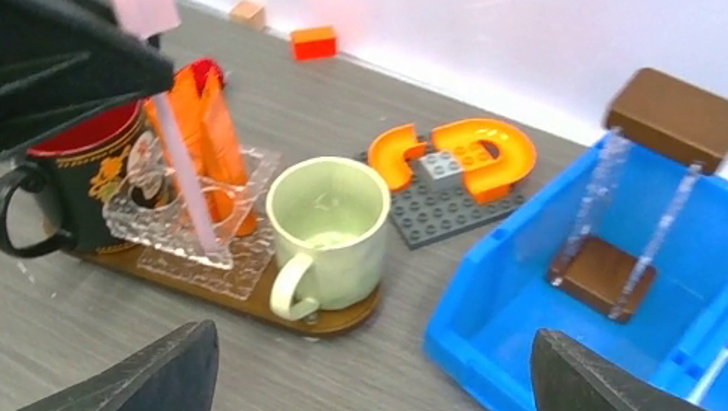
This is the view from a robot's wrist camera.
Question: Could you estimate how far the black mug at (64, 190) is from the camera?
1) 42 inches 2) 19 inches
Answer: 2

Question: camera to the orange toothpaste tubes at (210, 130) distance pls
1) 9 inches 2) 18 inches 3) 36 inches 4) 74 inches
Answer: 2

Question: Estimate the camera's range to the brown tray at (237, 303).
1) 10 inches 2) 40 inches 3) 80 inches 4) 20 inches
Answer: 4

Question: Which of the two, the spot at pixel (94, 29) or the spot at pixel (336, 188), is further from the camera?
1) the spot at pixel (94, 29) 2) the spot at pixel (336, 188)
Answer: 2

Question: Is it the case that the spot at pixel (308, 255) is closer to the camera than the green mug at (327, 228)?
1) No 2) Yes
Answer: 2

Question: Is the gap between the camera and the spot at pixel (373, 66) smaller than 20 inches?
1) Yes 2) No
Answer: 2

